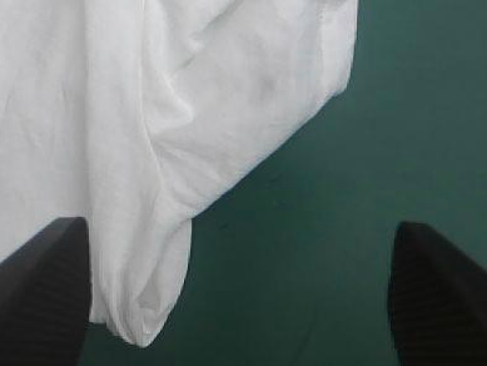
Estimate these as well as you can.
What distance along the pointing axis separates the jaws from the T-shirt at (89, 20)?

Close to 16.0 cm.

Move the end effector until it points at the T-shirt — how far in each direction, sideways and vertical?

Just 6.4 cm to the left and 1.1 cm up.

